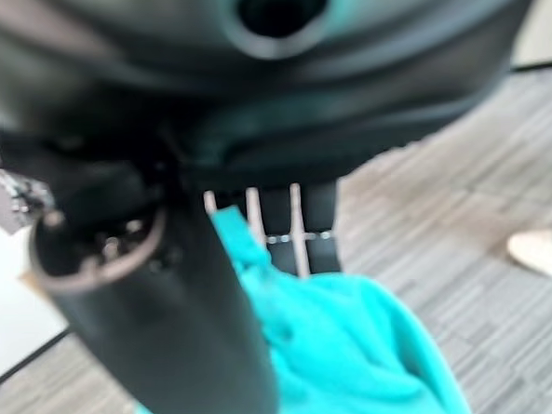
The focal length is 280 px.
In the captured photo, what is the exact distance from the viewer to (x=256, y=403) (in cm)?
7.6

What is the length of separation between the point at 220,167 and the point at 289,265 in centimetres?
8.8

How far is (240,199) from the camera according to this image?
0.14m

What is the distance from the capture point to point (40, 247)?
0.183 ft

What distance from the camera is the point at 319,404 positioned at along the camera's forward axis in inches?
3.66

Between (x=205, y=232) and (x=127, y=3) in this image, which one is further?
(x=205, y=232)

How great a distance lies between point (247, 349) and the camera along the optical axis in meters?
0.07

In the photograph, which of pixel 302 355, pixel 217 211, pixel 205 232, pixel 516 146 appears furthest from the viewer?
pixel 516 146

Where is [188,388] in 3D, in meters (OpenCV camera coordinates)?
(-0.021, 0.043, 0.065)

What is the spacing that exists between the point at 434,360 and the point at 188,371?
87 millimetres

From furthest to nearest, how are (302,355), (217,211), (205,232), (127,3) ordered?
1. (217,211)
2. (302,355)
3. (205,232)
4. (127,3)

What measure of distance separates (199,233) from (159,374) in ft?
0.11

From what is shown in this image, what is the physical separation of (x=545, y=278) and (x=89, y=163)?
79.7 cm

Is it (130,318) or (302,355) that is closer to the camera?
(130,318)

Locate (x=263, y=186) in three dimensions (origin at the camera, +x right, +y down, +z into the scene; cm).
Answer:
(-0.3, -0.5, 7.4)

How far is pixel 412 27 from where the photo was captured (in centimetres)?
4.8

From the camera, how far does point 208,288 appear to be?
0.212ft

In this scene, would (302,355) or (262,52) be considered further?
(302,355)

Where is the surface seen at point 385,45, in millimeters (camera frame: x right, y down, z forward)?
(19, -28, 49)

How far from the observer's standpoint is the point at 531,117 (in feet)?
3.25

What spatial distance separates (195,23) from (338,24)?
0.02 metres

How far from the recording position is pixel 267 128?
55mm
